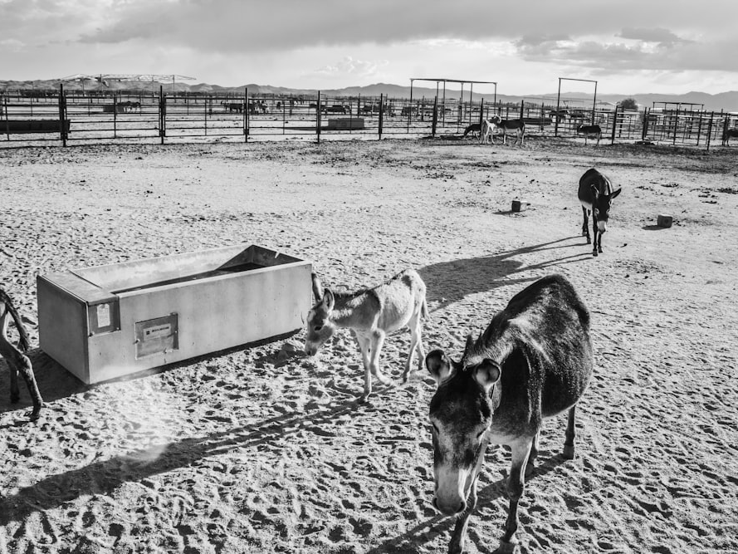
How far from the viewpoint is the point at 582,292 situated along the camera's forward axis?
9229 millimetres

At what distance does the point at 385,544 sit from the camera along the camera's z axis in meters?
4.07

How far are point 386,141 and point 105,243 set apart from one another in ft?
69.4

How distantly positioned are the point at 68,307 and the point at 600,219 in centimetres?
894

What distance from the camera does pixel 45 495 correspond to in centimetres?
436

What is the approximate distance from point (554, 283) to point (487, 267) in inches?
202

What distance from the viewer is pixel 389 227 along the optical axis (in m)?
12.4

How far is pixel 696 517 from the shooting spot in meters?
4.42

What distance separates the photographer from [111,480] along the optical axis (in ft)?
15.0

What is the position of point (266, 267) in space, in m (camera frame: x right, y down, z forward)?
(-1.13, -0.10, 7.13)

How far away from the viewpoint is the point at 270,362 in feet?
22.1

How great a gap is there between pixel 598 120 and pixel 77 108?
40368mm

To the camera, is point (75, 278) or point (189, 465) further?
point (75, 278)

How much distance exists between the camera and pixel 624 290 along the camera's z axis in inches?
373

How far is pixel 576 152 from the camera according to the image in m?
28.5

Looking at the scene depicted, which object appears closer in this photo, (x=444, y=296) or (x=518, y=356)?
(x=518, y=356)

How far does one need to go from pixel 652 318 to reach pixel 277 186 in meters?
10.7

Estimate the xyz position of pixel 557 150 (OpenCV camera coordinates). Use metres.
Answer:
(8.53, -5.71, 29.32)

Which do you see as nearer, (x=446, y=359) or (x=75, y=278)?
(x=446, y=359)

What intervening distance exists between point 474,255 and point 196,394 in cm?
621

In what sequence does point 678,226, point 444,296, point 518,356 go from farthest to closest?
point 678,226, point 444,296, point 518,356

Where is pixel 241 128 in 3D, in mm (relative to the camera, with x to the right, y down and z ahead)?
(-6122, -7116, 30887)

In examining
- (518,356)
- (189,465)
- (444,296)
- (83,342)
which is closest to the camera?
(518,356)
